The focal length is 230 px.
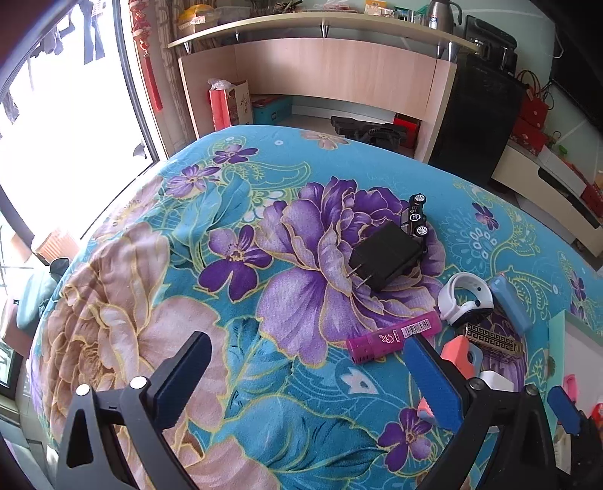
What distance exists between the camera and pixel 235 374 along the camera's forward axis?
0.483ft

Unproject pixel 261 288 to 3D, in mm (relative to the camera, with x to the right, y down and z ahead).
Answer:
(-36, 18, 188)

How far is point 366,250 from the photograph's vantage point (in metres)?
0.184

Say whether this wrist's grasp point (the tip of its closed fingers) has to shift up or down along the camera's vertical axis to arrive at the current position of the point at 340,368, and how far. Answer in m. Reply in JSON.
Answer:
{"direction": "down", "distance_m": 0.039}

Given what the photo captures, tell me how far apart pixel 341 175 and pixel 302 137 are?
117mm

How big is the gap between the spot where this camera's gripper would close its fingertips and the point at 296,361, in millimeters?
42

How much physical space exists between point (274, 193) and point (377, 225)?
4.68 inches

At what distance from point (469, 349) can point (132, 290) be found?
0.301m

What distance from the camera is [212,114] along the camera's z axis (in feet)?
3.476

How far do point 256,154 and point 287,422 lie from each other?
322mm

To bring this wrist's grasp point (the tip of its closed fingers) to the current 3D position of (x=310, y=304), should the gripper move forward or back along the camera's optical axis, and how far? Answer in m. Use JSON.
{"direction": "forward", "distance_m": 0.051}

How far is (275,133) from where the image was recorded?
13.34 inches

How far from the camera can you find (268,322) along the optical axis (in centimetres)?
17.2

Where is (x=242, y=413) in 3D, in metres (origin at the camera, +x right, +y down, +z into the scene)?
(-0.044, 0.101, 0.131)

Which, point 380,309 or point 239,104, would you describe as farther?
point 239,104

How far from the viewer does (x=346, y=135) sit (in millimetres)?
1131

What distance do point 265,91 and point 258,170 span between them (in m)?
1.359

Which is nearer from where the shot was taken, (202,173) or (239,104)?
(202,173)

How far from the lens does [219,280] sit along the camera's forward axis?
0.190m

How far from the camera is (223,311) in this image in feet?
0.577

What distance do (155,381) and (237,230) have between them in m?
0.169

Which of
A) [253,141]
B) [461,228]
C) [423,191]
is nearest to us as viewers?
[461,228]

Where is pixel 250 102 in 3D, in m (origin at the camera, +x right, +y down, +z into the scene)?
(-0.320, -0.941, 1.067)

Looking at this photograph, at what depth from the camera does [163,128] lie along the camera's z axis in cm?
98.0

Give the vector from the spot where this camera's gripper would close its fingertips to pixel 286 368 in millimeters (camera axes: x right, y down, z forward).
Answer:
(-13, 38, 21)

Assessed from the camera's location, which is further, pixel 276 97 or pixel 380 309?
pixel 276 97

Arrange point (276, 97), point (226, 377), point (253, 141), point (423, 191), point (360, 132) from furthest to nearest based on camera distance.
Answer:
point (276, 97) > point (360, 132) > point (253, 141) > point (423, 191) > point (226, 377)
